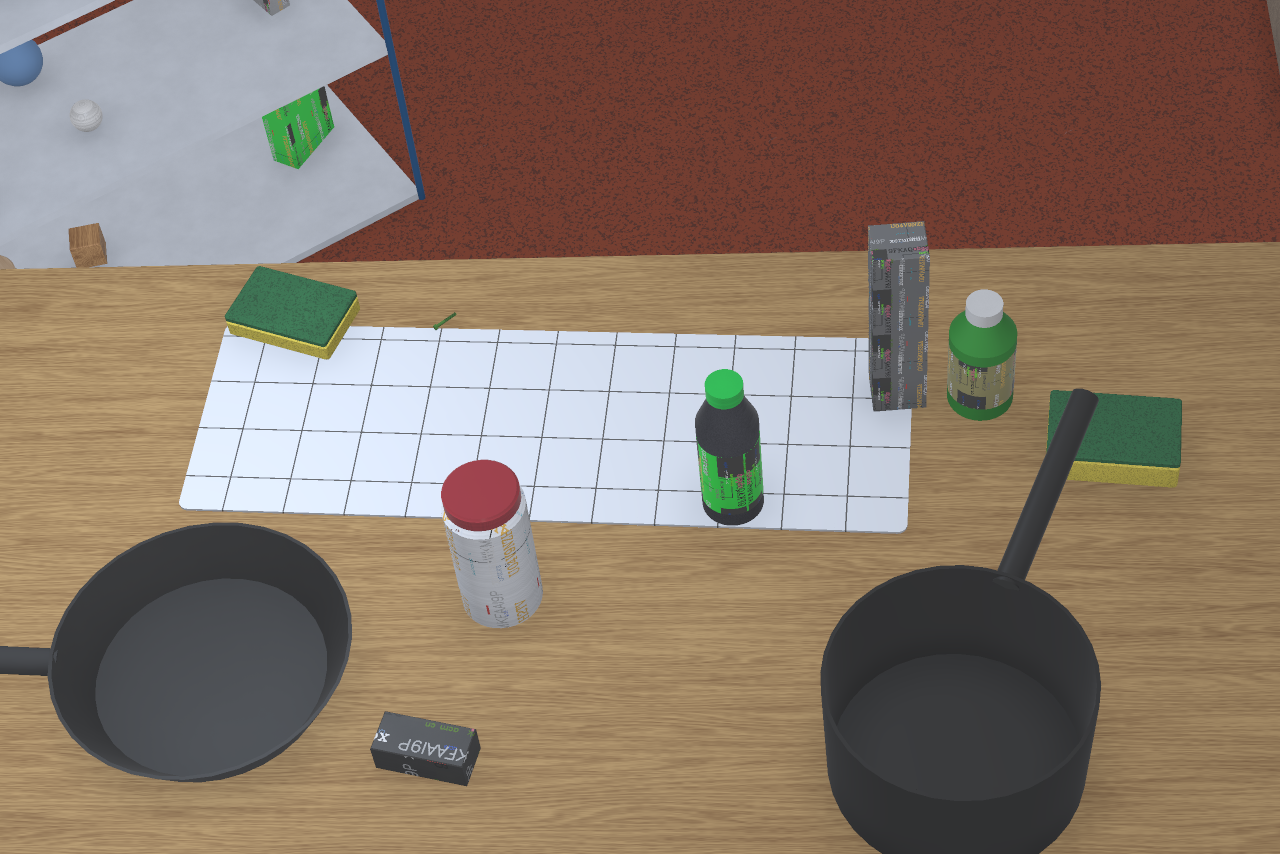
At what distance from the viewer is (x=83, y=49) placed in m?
3.085

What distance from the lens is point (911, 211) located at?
317.2 centimetres

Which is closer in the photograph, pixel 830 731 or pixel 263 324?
pixel 830 731

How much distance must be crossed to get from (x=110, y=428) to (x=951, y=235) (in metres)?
1.381

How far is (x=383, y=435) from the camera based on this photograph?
2.060 meters

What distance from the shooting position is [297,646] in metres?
1.929

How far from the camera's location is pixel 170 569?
6.453 feet

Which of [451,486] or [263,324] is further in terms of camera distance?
[263,324]

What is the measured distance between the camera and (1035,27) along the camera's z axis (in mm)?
3372

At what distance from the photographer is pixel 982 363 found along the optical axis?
196.5 centimetres

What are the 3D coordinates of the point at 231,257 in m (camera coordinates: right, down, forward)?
(-0.542, -0.225, 3.200)

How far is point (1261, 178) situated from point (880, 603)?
5.146 ft

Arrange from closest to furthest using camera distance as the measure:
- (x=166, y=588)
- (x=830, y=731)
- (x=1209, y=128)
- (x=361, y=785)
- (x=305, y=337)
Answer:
(x=830, y=731) < (x=361, y=785) < (x=166, y=588) < (x=305, y=337) < (x=1209, y=128)

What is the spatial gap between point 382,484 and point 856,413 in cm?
40.3

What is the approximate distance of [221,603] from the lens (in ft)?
6.433

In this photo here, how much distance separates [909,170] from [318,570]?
1.498 m

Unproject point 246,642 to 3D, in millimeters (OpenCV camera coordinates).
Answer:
(-315, 173, 1935)
